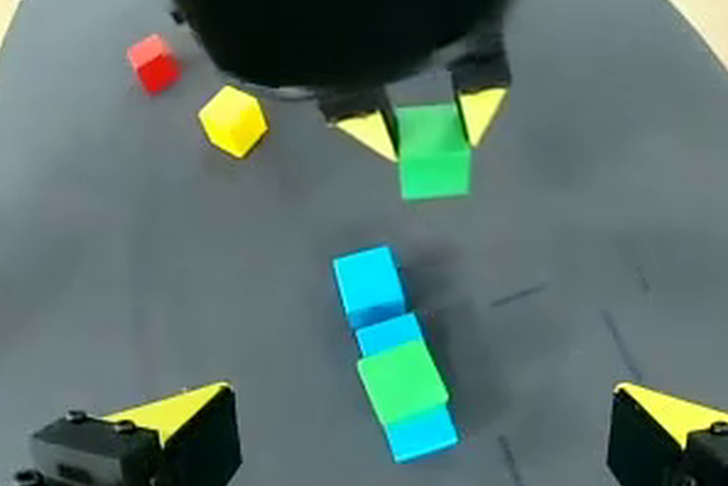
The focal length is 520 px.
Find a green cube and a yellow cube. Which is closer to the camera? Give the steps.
Green cube: pixel (435, 153), depth ~ 21.8 cm
Yellow cube: pixel (234, 116), depth ~ 30.9 cm
Compare the depths: 21.8 < 30.9
Closer to the camera: green cube
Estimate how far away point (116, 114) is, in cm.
34.9
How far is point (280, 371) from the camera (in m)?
0.26
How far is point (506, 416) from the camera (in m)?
0.25
